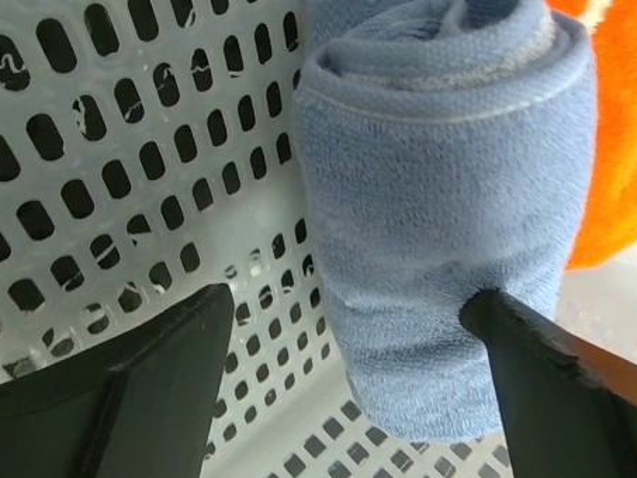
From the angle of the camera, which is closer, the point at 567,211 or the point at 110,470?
the point at 110,470

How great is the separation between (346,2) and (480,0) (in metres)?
0.035

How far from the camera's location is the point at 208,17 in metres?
0.131

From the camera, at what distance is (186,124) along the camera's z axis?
0.140 meters

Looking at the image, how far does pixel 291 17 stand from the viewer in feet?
0.483

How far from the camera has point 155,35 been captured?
0.126 m

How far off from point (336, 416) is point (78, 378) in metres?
0.159

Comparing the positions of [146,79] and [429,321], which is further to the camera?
[429,321]

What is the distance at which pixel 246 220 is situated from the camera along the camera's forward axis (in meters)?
0.167

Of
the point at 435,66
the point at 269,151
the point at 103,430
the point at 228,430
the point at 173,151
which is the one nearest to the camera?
the point at 103,430

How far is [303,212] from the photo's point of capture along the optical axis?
183mm

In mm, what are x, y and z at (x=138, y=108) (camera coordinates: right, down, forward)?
(-42, -30, 130)

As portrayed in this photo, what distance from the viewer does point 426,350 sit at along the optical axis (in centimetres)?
15.6

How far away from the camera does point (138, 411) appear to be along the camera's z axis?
88 millimetres

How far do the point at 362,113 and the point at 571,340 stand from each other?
0.062m

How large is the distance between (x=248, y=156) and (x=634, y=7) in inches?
4.87

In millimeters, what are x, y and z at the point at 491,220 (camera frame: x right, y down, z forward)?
(40, -4, 123)

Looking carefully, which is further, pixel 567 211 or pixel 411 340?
pixel 411 340

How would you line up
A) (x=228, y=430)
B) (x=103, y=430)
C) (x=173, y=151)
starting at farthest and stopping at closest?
(x=228, y=430)
(x=173, y=151)
(x=103, y=430)

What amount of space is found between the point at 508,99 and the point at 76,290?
0.363 feet

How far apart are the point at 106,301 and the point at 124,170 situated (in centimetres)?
3.6

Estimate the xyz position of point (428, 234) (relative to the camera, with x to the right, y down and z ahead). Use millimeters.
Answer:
(26, -1, 127)

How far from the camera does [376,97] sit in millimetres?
114
